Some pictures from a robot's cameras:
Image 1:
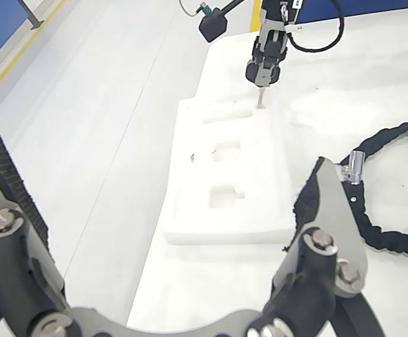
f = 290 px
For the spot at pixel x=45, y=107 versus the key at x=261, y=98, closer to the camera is the key at x=261, y=98.
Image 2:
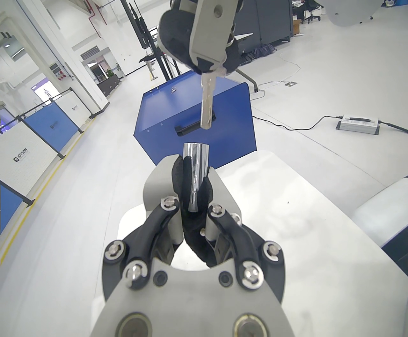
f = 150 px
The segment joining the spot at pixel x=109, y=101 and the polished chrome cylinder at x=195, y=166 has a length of 7.49 m.
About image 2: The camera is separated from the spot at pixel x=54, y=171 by 3.16 m.
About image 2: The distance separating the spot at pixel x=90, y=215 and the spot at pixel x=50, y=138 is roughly 3.13 m.
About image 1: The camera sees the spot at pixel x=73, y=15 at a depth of 2.86 m.
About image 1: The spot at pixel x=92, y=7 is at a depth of 2.82 m.
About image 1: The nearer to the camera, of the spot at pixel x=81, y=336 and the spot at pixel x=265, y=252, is the spot at pixel x=81, y=336.
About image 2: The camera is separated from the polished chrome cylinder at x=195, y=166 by 0.11 m.
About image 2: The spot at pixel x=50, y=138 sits 3.42 m from the camera.
